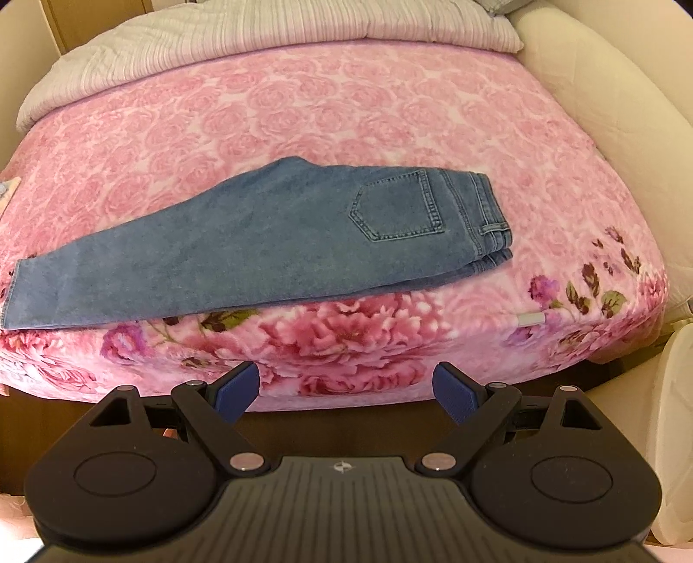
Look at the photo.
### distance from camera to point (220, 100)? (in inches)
25.9 inches

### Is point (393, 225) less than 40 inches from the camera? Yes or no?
yes

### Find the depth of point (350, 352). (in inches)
16.4 inches

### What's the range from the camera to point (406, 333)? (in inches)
15.9 inches

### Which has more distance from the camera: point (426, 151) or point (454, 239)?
point (426, 151)

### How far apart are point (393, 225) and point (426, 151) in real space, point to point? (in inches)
9.2 inches

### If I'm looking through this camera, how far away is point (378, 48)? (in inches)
30.7 inches

